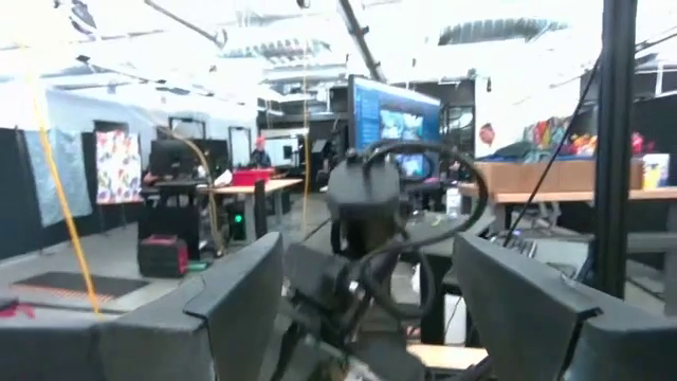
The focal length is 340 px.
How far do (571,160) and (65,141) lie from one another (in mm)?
6216

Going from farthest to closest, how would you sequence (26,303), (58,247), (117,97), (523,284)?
(117,97), (58,247), (26,303), (523,284)

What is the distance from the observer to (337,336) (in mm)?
262

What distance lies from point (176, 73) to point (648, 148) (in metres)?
5.98

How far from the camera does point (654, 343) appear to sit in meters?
0.05

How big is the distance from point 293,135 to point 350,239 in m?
5.52

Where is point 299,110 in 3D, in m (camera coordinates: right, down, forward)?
(-0.695, -1.395, 5.749)

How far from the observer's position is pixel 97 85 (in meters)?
5.21

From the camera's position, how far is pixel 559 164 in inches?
82.16

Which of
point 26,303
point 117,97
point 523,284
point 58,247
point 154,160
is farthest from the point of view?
point 117,97

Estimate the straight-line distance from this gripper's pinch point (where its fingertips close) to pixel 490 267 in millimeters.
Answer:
36

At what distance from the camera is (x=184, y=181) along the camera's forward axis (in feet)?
13.86

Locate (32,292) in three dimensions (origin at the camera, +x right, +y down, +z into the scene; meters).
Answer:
(-2.976, 0.950, 3.269)

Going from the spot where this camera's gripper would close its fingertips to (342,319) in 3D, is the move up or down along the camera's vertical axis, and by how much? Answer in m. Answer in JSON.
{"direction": "down", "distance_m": 0.077}

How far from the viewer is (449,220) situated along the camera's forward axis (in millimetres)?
1410

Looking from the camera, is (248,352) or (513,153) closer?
(248,352)

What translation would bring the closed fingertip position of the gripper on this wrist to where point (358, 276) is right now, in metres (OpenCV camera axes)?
(0.003, 0.045, 0.158)

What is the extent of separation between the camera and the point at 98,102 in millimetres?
5328

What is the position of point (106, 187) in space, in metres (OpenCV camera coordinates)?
(-3.763, -0.097, 5.441)

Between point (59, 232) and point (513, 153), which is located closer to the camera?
point (513, 153)

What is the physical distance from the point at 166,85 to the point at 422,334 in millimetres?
5850

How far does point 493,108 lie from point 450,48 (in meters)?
1.14

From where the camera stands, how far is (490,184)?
2196mm

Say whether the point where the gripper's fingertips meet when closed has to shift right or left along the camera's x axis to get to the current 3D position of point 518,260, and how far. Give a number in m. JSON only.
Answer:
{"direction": "right", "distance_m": 0.032}

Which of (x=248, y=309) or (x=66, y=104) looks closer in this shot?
(x=248, y=309)

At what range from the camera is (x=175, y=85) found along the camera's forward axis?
5.51 m

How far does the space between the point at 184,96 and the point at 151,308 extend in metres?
6.29
